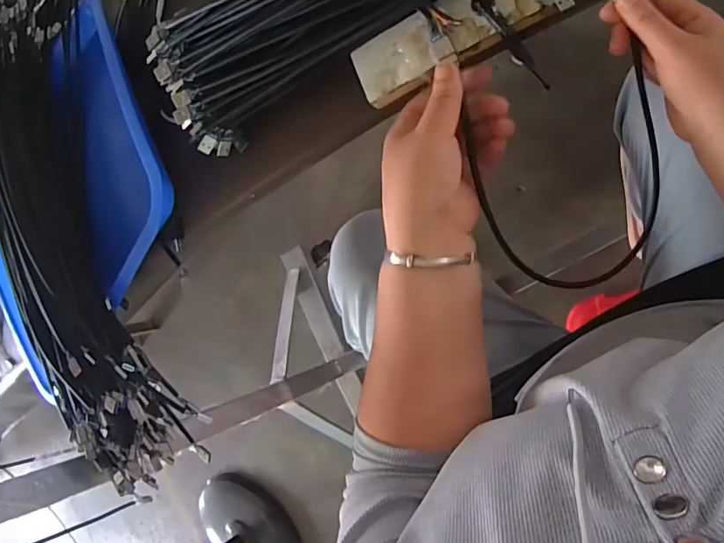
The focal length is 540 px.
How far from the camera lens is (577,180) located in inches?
37.26

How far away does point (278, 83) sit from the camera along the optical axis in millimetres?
418

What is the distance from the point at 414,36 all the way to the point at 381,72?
0.123 feet

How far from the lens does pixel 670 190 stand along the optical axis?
0.440m

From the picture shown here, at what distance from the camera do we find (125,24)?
21.61 inches

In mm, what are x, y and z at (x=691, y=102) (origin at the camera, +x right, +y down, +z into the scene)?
(207, -107, 284)

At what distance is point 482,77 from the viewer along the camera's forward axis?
367 millimetres

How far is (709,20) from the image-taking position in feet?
0.889

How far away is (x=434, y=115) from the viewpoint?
0.348 metres

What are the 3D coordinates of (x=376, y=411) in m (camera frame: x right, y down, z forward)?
(0.007, 0.100, 0.379)

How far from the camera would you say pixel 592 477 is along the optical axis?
222 mm

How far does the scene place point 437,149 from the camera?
34.5cm

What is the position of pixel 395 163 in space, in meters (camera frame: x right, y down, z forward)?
(0.022, -0.072, 0.360)
